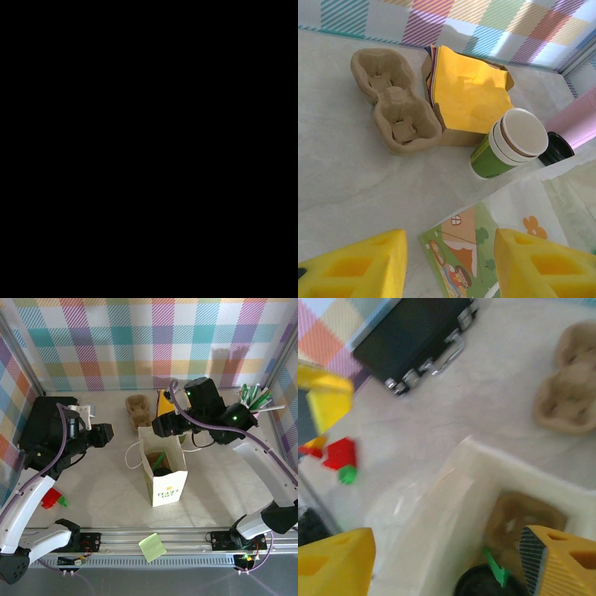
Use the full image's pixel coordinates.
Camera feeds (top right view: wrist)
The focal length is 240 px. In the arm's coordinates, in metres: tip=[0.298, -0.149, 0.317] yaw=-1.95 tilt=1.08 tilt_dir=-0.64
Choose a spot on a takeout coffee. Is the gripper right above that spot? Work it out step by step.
Takeout coffee: pixel (509, 146)
Where the gripper would land: (354, 286)
Offset right in the picture ≈ 0.178 m
Offset up in the picture ≈ 0.186 m
Picture right, in the arm's axes = (cos(yaw), sin(yaw)) = (cos(-1.95), sin(-1.95)) = (-0.370, -0.929)
Picture up, in the arm's axes = (-sin(yaw), cos(yaw)) = (0.929, -0.370)
Move = offset right * picture right + offset up * picture up = 0.178 * (-0.370, -0.929) + 0.186 * (0.929, -0.370) = (0.107, -0.234) m
Target = tip + move = (0.298, -0.149) + (0.107, -0.234) = (0.405, -0.383) m
Distance to move = sqrt(0.107^2 + (-0.234)^2) = 0.257 m
Lined up (within 0.02 m)? 0.257 >= 0.02, so no
